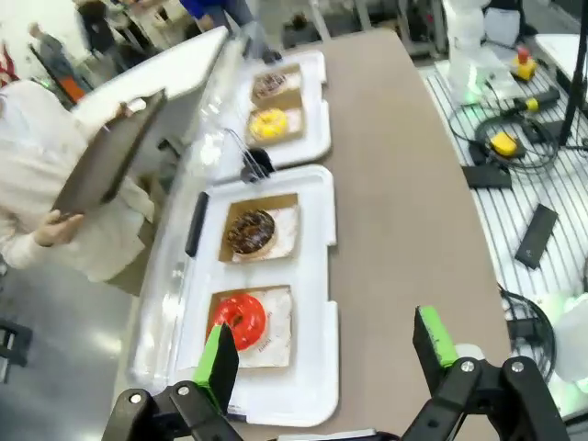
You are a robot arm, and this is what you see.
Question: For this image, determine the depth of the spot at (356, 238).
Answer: I'd estimate 0.550 meters.

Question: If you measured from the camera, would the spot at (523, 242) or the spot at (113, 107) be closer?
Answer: The spot at (523, 242) sits closer.

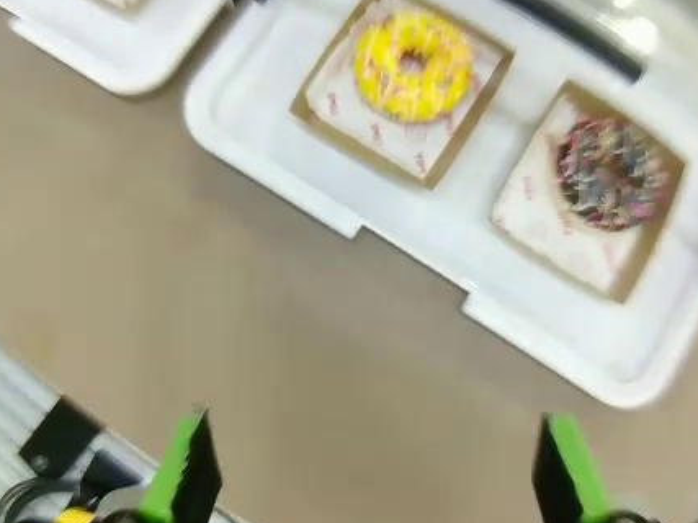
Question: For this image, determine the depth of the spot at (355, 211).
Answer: I'd estimate 0.463 meters.

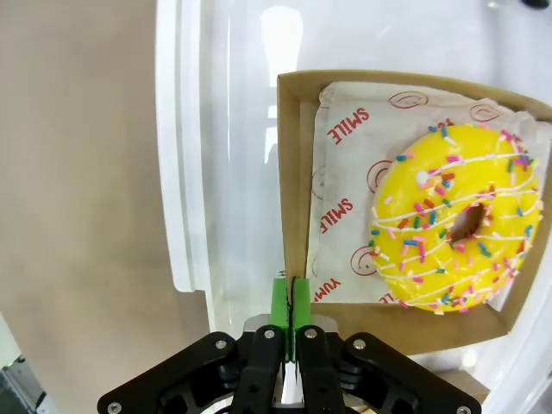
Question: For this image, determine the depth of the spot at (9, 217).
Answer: I'd estimate 0.182 meters.

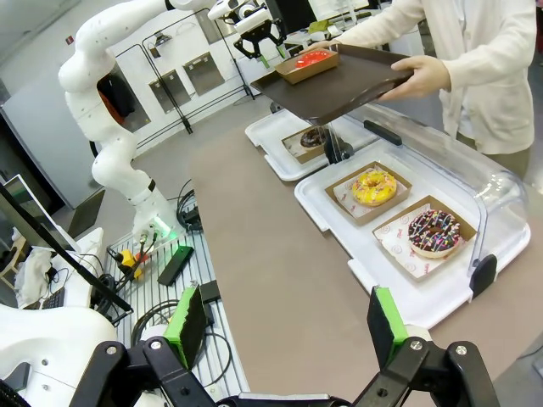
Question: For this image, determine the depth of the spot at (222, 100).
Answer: I'd estimate 4.049 meters.

